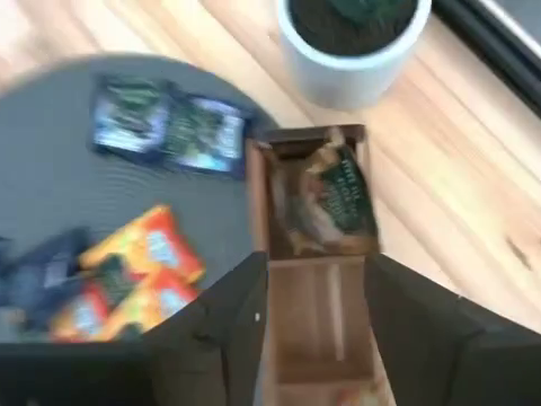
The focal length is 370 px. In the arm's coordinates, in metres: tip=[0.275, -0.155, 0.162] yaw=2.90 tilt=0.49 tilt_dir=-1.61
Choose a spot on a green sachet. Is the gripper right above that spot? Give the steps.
Green sachet: at (335, 197)
Where the gripper would land: (321, 257)
Gap right in the picture ~ 0.008 m
Gap up in the picture ~ 0.034 m
Picture right, in the arm's axes = (cos(yaw), sin(yaw)) = (cos(2.90), sin(2.90)) = (-0.971, 0.239)
Picture up, in the arm's axes = (-sin(yaw), cos(yaw)) = (-0.239, -0.971)
Move = gap right * picture right + gap up * picture up = 0.008 * (-0.971, 0.239) + 0.034 * (-0.239, -0.971) = (-0.016, -0.031) m
New position = tip + move = (0.275, -0.155) + (-0.016, -0.031) = (0.259, -0.186) m
Distance to move = sqrt((-0.016)**2 + (-0.031)**2) = 0.035 m
Lined up (within 0.02 m)? 0.035 >= 0.02, so no
